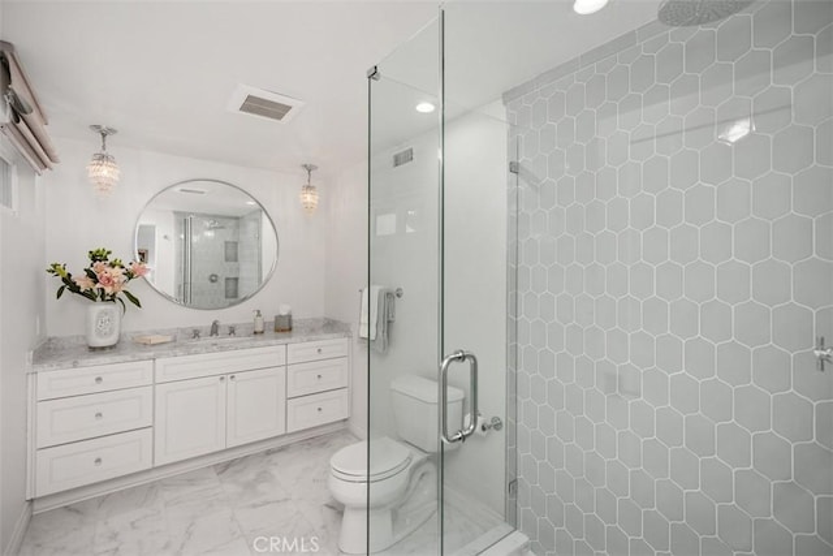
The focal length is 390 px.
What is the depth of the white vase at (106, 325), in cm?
245.3
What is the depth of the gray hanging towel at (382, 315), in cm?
152.5
